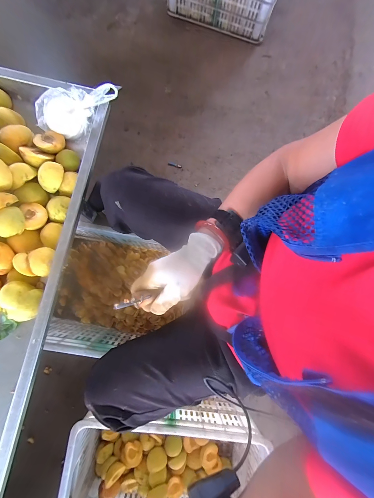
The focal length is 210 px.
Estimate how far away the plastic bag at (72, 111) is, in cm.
46.1
